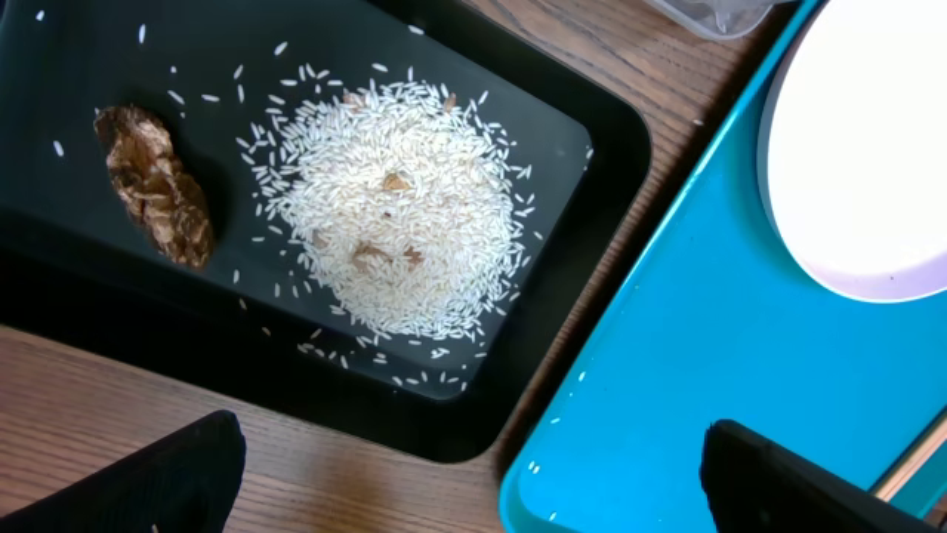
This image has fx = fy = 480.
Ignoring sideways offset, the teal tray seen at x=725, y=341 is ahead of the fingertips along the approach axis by 16.6 cm.
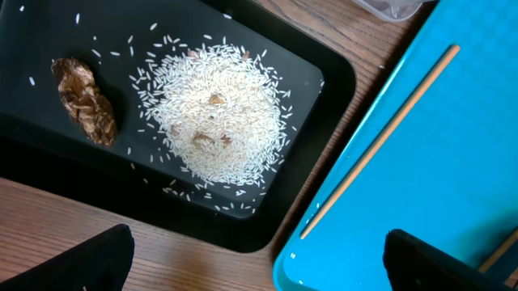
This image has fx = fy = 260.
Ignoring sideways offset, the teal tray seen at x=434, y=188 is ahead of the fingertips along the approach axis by 17.2 cm.
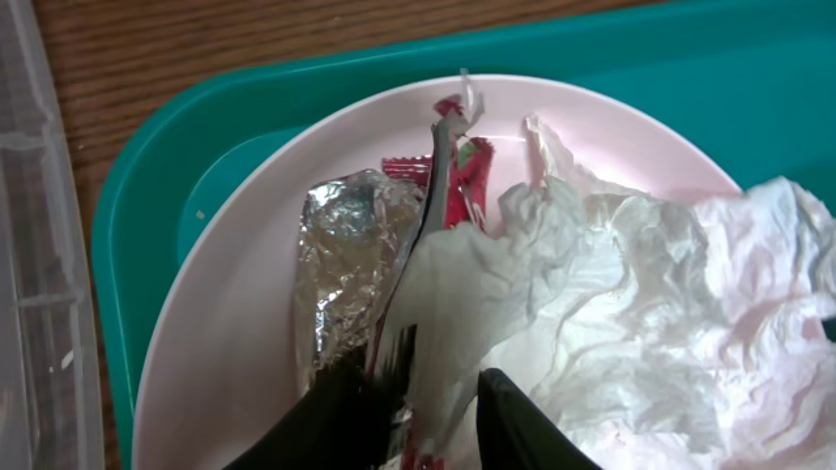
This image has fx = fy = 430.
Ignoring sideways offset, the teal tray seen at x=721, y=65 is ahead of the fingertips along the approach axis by 9.5 cm.
